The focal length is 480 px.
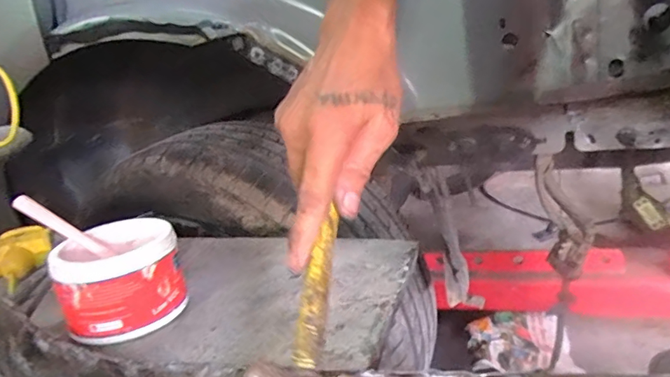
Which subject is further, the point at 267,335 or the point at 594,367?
the point at 594,367

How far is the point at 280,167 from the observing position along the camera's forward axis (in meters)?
0.75

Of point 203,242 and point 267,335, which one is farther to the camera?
point 203,242

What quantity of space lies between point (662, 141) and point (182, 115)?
0.97 m

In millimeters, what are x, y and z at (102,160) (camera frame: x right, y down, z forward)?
(-560, -67, 1163)

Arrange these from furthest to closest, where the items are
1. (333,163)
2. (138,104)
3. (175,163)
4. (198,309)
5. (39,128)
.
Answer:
(138,104) > (39,128) > (175,163) > (198,309) > (333,163)

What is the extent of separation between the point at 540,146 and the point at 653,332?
0.84 m

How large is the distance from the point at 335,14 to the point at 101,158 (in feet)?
3.25

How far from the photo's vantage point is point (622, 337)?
3.890 feet

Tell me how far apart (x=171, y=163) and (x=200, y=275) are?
0.29m

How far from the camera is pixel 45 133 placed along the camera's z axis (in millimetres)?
986

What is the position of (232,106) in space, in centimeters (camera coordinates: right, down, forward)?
(-26.4, -21.0, 124.0)

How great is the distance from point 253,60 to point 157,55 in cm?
56.3

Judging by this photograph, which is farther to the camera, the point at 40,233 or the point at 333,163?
the point at 40,233

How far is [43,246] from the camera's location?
593 mm

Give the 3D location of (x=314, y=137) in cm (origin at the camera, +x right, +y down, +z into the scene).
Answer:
(-1.3, -3.1, 29.4)

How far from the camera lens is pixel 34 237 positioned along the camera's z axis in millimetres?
596

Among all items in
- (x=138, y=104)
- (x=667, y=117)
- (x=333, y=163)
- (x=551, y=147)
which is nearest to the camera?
(x=333, y=163)

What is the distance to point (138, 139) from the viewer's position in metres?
1.20

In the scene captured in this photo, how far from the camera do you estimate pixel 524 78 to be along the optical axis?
0.61 meters

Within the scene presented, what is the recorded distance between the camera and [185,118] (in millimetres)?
1165

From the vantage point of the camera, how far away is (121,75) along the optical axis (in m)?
1.02

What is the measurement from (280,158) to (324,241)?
1.599 feet
